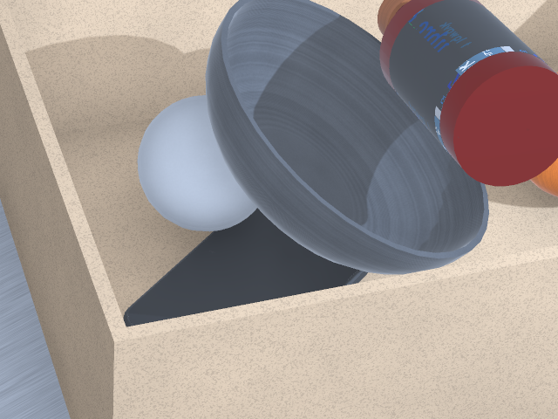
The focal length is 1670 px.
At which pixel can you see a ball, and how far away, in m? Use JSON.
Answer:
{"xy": [189, 170], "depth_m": 0.758}

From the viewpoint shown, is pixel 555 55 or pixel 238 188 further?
pixel 555 55

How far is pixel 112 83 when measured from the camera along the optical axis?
2.772 feet

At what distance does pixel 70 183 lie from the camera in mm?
652

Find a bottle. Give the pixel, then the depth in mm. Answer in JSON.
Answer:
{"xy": [472, 86], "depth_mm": 697}

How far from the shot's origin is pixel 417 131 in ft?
2.63

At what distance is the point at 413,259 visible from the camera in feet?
2.30

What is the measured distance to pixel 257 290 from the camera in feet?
2.53

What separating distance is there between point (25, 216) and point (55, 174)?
0.318ft

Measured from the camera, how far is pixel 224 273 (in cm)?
77.7

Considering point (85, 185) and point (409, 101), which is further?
point (85, 185)

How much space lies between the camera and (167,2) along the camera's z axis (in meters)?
0.82

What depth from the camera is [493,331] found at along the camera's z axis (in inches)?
26.01

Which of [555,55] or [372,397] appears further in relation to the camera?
[555,55]

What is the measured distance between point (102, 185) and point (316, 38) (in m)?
0.13

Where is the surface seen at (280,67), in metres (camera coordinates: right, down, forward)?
(0.001, -0.067, 0.788)

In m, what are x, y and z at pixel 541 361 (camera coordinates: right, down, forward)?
(0.108, 0.063, 0.685)

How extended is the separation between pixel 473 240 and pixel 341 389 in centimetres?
11.8

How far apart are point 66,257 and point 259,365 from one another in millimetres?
92
